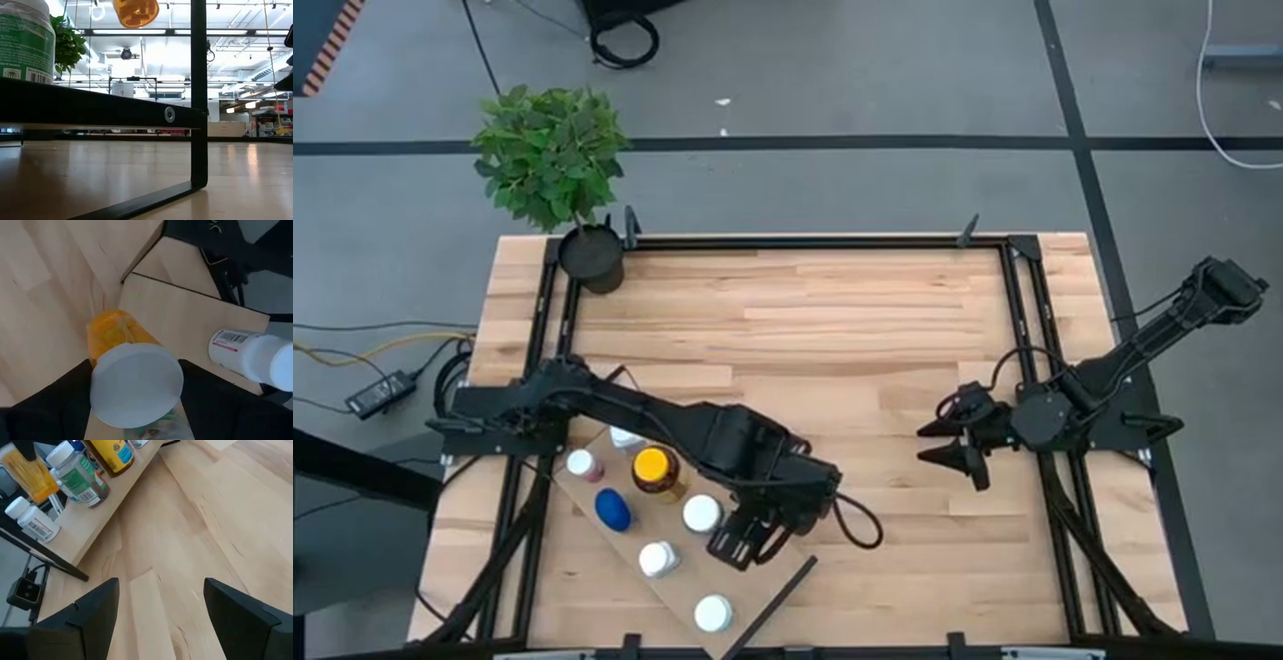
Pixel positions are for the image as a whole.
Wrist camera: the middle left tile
- sideways offset the orange bottle located at x=120, y=341 vs gripper
(in mm) Say it as you would aloud.
- Nine millimetres left
- Need the vertical delta between the gripper's pointing axis and the orange bottle located at x=120, y=341 in end-effector coordinates. (in mm) Say it as you would aloud.
- Eighteen millimetres up
